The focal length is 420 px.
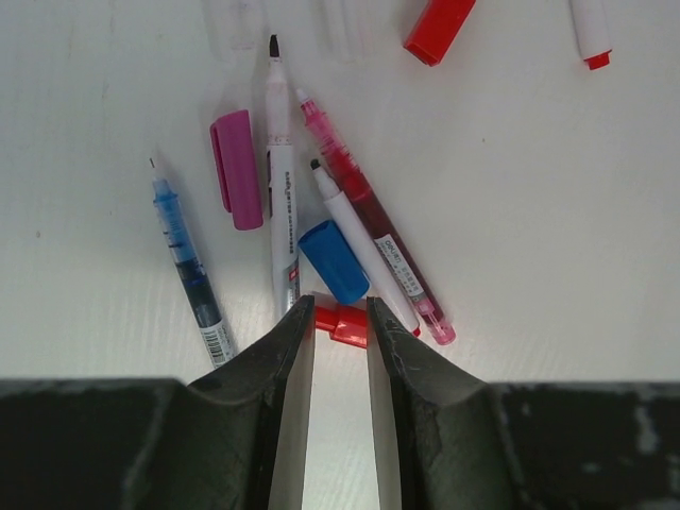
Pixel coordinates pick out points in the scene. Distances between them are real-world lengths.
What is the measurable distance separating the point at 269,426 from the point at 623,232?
0.189m

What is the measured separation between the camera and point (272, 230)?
156 mm

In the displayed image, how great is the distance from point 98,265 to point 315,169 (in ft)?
0.297

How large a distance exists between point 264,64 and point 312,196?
5.0 cm

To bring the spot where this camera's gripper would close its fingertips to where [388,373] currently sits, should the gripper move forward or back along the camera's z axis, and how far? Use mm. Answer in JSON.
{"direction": "back", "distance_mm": 68}

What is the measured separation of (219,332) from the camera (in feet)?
0.538

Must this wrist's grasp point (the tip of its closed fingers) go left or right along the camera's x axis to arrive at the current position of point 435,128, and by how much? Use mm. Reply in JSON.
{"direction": "right", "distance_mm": 38}

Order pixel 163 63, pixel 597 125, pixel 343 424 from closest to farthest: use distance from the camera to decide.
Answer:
1. pixel 163 63
2. pixel 597 125
3. pixel 343 424

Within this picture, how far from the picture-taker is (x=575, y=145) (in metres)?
0.170

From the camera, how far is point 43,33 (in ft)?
0.436

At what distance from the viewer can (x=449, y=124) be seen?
0.160 m

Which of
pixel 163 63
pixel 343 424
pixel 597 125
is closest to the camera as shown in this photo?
pixel 163 63

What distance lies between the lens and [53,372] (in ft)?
0.548

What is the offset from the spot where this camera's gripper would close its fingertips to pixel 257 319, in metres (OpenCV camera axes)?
(-0.033, 0.008, 0.023)

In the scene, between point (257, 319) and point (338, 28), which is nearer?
point (338, 28)

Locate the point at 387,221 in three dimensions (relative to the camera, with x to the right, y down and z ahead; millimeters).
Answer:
(17, -13, 162)

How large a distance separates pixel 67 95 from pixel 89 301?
2.98 inches

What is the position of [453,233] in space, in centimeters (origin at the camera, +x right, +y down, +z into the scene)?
(4.6, -1.0, 17.3)

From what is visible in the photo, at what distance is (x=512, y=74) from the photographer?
6.21 inches

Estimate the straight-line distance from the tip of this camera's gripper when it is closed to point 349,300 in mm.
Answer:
14

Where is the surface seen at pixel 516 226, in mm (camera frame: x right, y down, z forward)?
(75, -12, 177)

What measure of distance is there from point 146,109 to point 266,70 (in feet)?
0.145

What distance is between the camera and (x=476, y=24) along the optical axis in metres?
0.151

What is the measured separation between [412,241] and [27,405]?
0.150 metres

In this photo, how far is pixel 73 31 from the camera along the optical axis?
134mm

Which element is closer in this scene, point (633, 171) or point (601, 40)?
point (601, 40)

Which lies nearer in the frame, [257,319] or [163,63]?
[163,63]
